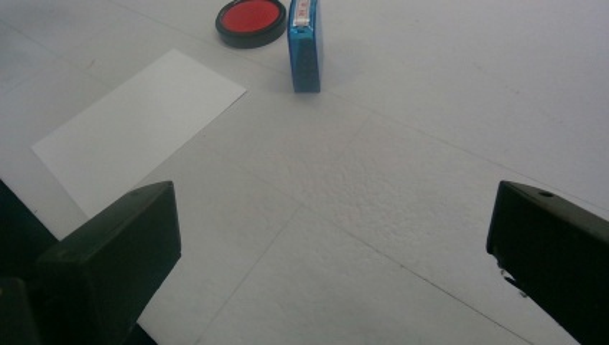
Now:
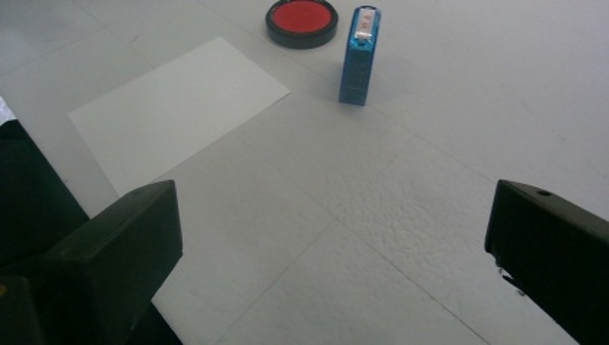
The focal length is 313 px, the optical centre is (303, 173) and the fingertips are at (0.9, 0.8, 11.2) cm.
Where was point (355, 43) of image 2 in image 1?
[295, 31]
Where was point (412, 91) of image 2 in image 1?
[365, 70]
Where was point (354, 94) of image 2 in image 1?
[304, 82]
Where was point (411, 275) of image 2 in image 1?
[379, 247]
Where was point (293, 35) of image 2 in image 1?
[244, 35]
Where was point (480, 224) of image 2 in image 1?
[444, 188]
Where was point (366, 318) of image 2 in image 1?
[339, 296]
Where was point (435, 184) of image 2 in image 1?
[396, 156]
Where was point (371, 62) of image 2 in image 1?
[315, 48]
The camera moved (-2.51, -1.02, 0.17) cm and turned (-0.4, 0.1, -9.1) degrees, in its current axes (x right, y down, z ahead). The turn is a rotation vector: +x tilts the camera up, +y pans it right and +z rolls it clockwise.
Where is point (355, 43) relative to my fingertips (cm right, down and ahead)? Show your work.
Same point in image 1: (295, 31)
Lens distortion: small
Corrected for the turn = (295, 31) rotated by (0.4, -0.1, 9.1) degrees = (317, 29)
Parallax in x = 317 - 355 = -38 px
Pixels from centre = 317 - 303 = 14 px
Depth = (focal length * move right - pixels from centre * move ahead) / parallax = (313 * (-2.51) - 14 * 0.17) / (-38) = (-785.63 - 2.38) / (-38) = -788.01 / (-38) = 20.7 cm
Right of the camera = (x - centre x) * depth / focal length = (355 - 303) * 20.7 / 313 = 3.4 cm
Down from the camera = (y - centre y) * depth / focal length = (43 - 173) * 20.7 / 313 = -8.6 cm
Offset = (right, down, depth) - fingertips = (3.4, -8.6, 20.7) - (0.9, 0.8, 11.2) = (2.5, -9.4, 9.5) cm
Between the fingers? no
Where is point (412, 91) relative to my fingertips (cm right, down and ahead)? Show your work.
Same point in image 1: (365, 70)
Lens distortion: small
Corrected for the turn = (365, 70) rotated by (0.4, -0.1, 9.1) degrees = (380, 79)
Parallax in x = 380 - 412 = -32 px
Pixels from centre = 380 - 303 = 77 px
Depth = (focal length * move right - pixels from centre * move ahead) / parallax = (313 * (-2.51) - 77 * 0.17) / (-32) = (-785.63 - 13.09) / (-32) = -798.72 / (-32) = 25.0 cm
Right of the camera = (x - centre x) * depth / focal length = (412 - 303) * 25.0 / 313 = 8.7 cm
Down from the camera = (y - centre y) * depth / focal length = (91 - 173) * 25.0 / 313 = -6.5 cm
Offset = (right, down, depth) - fingertips = (8.7, -6.5, 25.0) - (0.9, 0.8, 11.2) = (7.8, -7.3, 13.8) cm
Between the fingers? no
